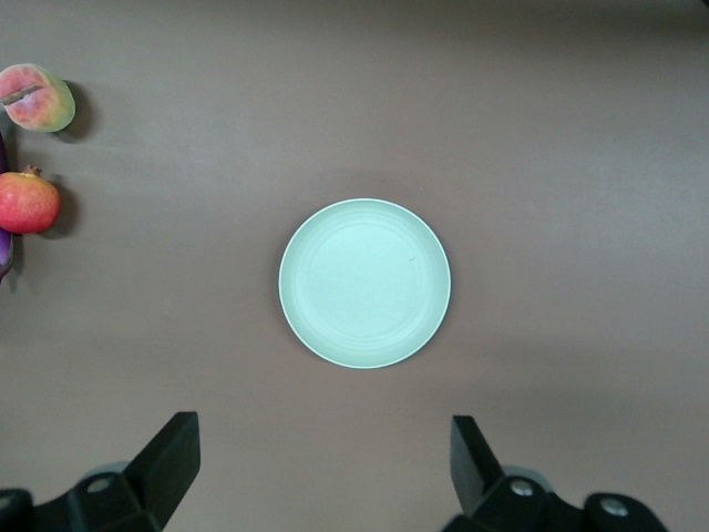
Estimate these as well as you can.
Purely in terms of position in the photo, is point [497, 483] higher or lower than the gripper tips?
In the photo, point [497, 483] appears lower than the gripper tips.
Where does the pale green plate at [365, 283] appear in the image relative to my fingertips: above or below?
The pale green plate at [365, 283] appears above the fingertips in the image.
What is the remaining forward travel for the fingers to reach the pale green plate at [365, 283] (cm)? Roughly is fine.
It's 42 centimeters.
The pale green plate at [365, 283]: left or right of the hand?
Right for the pale green plate at [365, 283].
